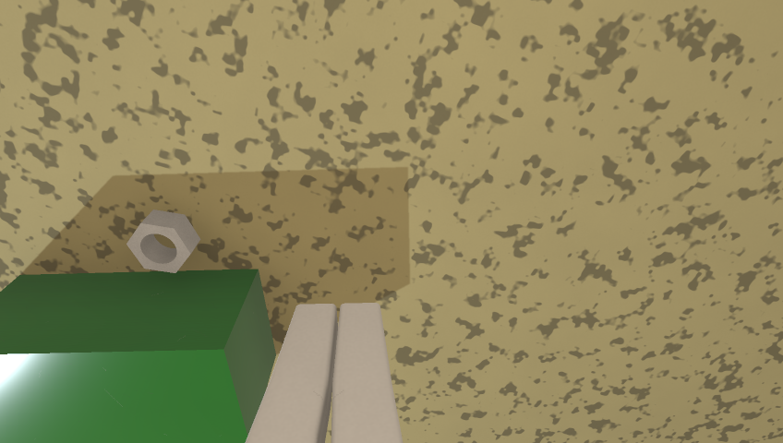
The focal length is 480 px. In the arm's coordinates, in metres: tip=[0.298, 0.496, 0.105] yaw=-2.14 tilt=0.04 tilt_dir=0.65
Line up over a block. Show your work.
Block: pixel (133, 356)
Spot straight below the gripper: (364, 146)
Offset right in the image ~ -0.095 m
Offset up in the image ~ -0.070 m
Image right, in the arm's axes = (cos(yaw), sin(yaw)) = (cos(-2.14), sin(-2.14)) = (-0.539, -0.842)
Image up, in the arm's axes = (-sin(yaw), cos(yaw)) = (0.842, -0.539)
Move = offset right * image right + offset up * image up = -0.095 * (-0.539, -0.842) + (-0.070) * (0.842, -0.539) = (-0.008, 0.118) m
Goal = tip + move = (0.298, 0.496) + (-0.008, 0.118) = (0.290, 0.614) m
Distance to move = sqrt((-0.008)**2 + 0.118**2) = 0.118 m
Lined up before moving (within 0.02 m)? 0.118 >= 0.02, so no
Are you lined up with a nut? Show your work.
Nut: pixel (156, 250)
Spot straight below the gripper: (364, 146)
Offset right in the image ~ -0.103 m
Offset up in the image ~ -0.052 m
Image right, in the arm's axes = (cos(yaw), sin(yaw)) = (cos(-2.14), sin(-2.14)) = (-0.539, -0.842)
Image up, in the arm's axes = (-sin(yaw), cos(yaw)) = (0.842, -0.539)
Move = offset right * image right + offset up * image up = -0.103 * (-0.539, -0.842) + (-0.052) * (0.842, -0.539) = (0.012, 0.115) m
Goal = tip + move = (0.298, 0.496) + (0.012, 0.115) = (0.310, 0.611) m
Distance to move = sqrt(0.012**2 + 0.115**2) = 0.116 m
Lined up (within 0.02 m)? 0.116 >= 0.02, so no
